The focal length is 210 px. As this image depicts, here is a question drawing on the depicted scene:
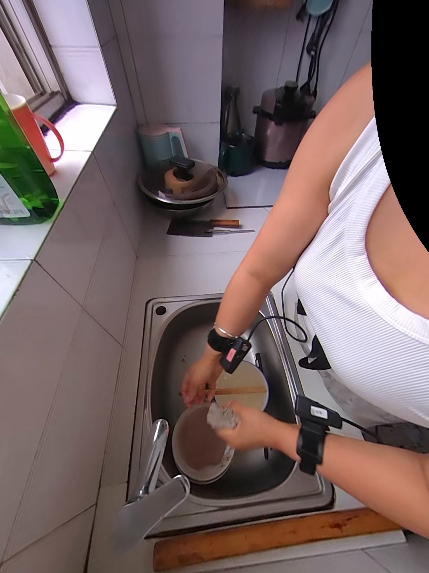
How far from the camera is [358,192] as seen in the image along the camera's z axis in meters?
0.200

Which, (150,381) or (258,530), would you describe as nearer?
(258,530)

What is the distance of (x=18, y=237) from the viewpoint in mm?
314

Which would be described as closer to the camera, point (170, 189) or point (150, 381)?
point (150, 381)

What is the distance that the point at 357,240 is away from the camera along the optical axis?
0.212 m

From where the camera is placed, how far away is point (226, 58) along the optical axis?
760mm

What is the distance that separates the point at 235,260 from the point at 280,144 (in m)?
0.641

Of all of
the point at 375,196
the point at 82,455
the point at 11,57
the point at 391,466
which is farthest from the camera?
the point at 11,57

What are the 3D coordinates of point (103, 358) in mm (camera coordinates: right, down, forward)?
(-281, 182, 518)

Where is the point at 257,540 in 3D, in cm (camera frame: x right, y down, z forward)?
(7.1, 41.7, 33.7)

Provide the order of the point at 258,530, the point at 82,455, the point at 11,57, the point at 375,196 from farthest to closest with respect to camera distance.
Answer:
the point at 11,57
the point at 82,455
the point at 258,530
the point at 375,196

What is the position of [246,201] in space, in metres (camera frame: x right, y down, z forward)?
(0.173, -0.462, 1.120)

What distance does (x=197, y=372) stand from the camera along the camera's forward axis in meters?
0.439

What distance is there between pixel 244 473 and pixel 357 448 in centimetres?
30.6

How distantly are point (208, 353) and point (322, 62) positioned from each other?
4.126 feet

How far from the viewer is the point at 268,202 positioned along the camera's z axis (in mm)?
1169

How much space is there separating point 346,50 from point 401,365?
1284mm

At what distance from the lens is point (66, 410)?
1.464ft

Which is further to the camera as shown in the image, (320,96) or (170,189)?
(320,96)

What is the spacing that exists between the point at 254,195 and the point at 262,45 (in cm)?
55.5

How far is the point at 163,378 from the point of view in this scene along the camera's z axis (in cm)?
65.0

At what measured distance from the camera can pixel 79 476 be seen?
39.4 cm

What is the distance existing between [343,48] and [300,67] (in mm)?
164
